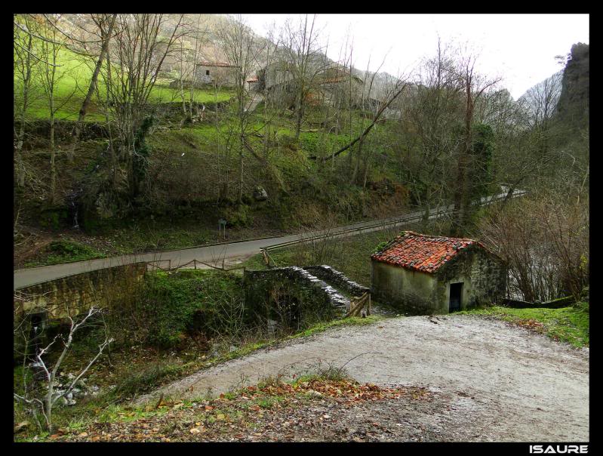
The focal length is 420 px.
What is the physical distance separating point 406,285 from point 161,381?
10.4 metres

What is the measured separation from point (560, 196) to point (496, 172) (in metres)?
12.1

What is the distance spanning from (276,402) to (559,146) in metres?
35.8

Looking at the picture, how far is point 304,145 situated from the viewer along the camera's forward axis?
124 ft

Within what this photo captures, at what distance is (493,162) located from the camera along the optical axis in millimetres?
31797

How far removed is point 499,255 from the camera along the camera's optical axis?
19.4 m

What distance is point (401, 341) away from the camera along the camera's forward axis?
10695mm

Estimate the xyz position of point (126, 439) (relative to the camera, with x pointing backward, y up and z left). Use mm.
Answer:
(-4602, -2311, 1912)

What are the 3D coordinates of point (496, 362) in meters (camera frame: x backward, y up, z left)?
(-9.16, -2.91, -4.25)

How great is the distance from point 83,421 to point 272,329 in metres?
10.8

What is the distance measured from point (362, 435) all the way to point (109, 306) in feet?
45.0

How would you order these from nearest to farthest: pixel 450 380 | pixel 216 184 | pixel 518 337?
pixel 450 380
pixel 518 337
pixel 216 184

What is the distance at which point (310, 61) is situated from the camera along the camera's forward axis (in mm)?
34406

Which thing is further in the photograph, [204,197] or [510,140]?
[510,140]

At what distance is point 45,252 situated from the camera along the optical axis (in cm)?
1953

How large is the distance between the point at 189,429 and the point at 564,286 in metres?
16.5

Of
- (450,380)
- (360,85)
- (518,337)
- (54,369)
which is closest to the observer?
(54,369)

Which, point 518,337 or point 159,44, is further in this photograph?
point 159,44

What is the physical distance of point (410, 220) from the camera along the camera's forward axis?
31734mm

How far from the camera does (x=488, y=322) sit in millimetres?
12430

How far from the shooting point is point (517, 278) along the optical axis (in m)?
18.4

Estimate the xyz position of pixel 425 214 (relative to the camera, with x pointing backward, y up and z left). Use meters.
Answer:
(-27.36, 0.86, -8.03)

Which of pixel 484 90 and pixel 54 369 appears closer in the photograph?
pixel 54 369
